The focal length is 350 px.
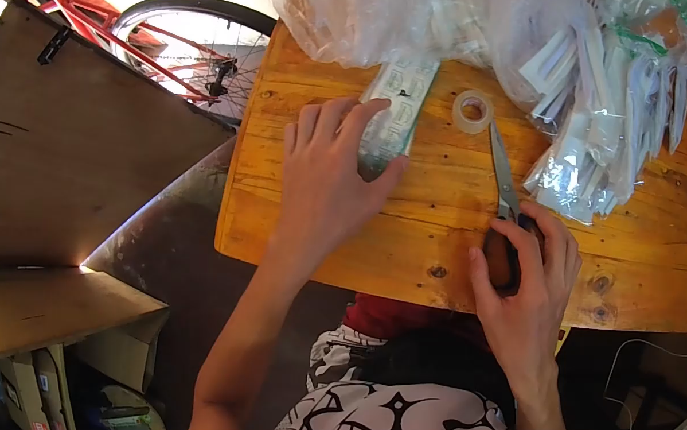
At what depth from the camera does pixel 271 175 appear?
396 mm

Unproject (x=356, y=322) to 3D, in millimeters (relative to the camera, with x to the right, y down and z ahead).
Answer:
(17, 161, 514)

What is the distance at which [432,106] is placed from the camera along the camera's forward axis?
1.199 feet

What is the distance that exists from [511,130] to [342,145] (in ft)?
0.64

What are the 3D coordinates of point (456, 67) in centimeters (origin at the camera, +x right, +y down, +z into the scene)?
(12.6, -16.8, 36.2)

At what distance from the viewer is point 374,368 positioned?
1.499 ft

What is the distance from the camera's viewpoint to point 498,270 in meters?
0.34

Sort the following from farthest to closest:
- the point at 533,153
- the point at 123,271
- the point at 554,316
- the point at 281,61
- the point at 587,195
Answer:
1. the point at 123,271
2. the point at 281,61
3. the point at 533,153
4. the point at 587,195
5. the point at 554,316

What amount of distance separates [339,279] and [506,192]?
201 millimetres

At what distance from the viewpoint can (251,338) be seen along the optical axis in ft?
1.09

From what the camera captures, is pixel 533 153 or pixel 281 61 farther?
pixel 281 61

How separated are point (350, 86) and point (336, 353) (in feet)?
1.24

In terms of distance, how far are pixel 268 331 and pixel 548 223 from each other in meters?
0.29

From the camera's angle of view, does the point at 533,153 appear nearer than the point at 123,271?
Yes

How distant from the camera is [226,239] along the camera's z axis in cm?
40.1

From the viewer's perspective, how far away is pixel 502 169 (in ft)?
1.14

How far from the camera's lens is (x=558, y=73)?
0.919 feet

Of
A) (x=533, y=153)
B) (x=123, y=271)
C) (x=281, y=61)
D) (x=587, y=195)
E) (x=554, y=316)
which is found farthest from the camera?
(x=123, y=271)

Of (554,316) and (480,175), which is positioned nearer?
(554,316)

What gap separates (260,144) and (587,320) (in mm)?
436

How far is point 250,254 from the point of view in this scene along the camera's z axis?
39.8 cm

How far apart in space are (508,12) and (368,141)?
19.9cm

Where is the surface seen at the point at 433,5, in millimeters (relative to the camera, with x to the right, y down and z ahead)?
(97, -239, 343)
